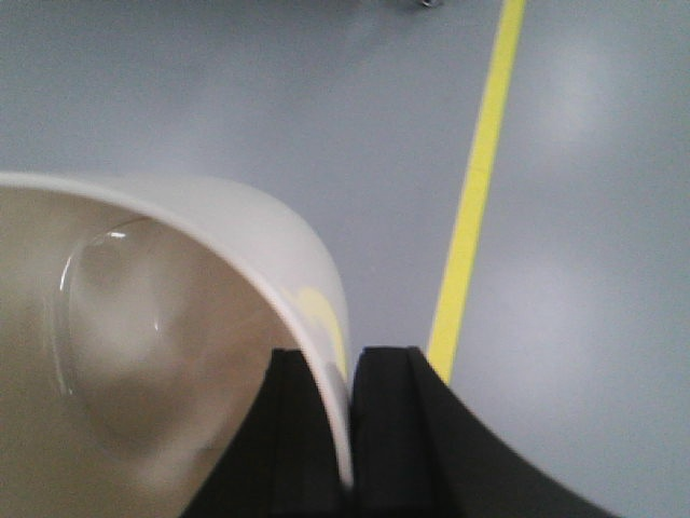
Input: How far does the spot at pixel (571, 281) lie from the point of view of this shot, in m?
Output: 1.395 metres
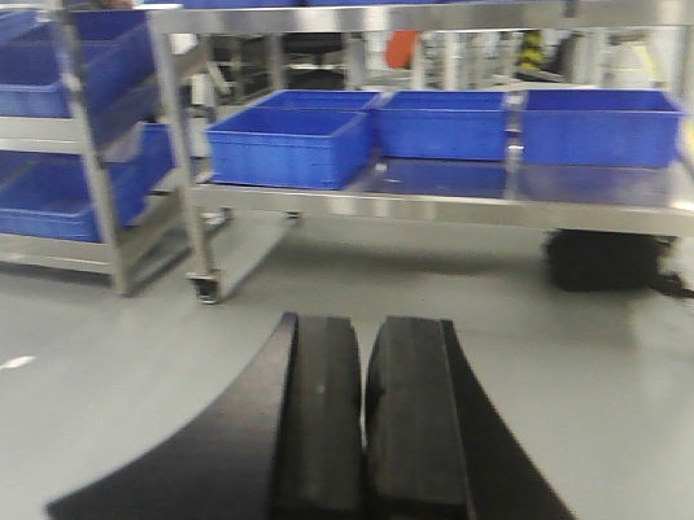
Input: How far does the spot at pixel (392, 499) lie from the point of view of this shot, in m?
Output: 0.076 metres
